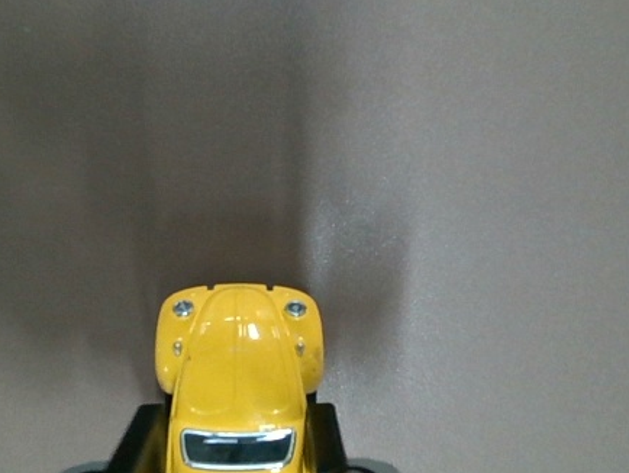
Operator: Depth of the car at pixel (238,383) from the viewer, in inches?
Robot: 5.4 in
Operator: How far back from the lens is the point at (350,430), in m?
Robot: 0.175 m
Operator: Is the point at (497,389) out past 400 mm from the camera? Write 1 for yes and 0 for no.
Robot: 0
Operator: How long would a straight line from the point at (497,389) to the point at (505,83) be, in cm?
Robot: 9.2 cm
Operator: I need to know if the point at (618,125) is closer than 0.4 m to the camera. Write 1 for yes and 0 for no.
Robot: 1
